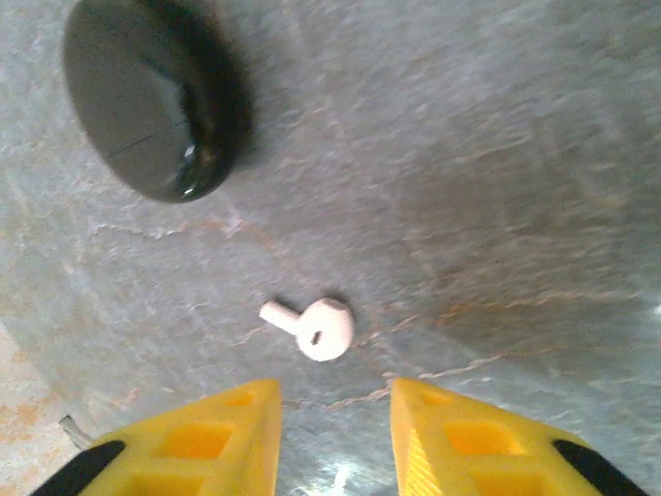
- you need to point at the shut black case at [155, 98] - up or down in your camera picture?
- up
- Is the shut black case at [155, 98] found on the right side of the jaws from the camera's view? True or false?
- false
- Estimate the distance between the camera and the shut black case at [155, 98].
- 0.086m
